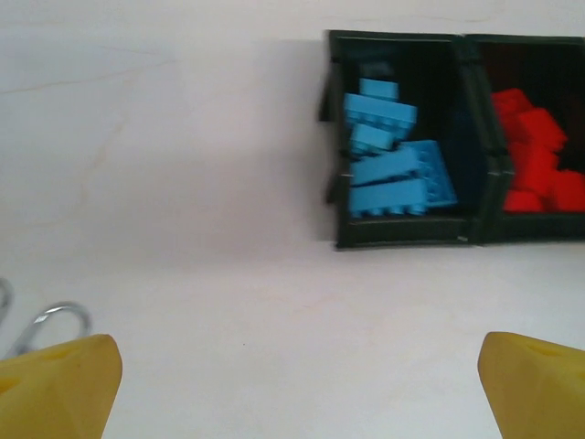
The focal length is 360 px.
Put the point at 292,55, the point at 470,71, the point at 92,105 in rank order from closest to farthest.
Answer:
the point at 470,71 → the point at 92,105 → the point at 292,55

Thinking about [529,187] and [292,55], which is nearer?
[529,187]

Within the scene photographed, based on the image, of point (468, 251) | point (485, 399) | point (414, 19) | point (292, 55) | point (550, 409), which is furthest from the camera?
point (414, 19)

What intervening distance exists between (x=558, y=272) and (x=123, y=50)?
481 mm

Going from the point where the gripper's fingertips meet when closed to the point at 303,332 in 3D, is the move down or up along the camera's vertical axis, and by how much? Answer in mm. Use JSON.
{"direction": "down", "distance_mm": 54}

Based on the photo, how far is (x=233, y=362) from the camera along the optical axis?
271 mm

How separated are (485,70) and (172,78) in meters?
0.31

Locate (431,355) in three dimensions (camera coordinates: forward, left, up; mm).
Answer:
(282, -110, -108)

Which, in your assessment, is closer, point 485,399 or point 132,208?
point 485,399

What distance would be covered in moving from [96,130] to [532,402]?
0.38m

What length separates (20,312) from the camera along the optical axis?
10.80 inches

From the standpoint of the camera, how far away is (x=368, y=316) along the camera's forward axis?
291mm

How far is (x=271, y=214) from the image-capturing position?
1.049 feet

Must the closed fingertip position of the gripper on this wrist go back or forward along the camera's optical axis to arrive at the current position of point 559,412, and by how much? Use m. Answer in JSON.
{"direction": "back", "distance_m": 0.027}

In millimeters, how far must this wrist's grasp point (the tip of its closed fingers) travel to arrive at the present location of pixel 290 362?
195

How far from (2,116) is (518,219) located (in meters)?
0.47

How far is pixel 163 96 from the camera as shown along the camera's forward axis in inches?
14.26

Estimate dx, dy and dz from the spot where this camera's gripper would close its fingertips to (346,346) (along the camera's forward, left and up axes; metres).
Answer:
(0.188, -0.041, -0.065)

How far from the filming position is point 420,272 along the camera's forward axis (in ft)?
1.01

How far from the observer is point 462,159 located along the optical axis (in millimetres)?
297

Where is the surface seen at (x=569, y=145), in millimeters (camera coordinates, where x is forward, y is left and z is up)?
(328, -255, 67)

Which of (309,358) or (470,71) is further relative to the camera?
(470,71)

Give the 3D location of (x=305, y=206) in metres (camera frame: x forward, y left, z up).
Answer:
(0.325, -0.011, 0.011)

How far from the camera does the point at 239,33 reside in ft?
1.32

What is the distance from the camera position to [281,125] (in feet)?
1.17

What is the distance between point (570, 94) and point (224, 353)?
384 mm

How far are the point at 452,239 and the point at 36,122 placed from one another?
1.287 ft
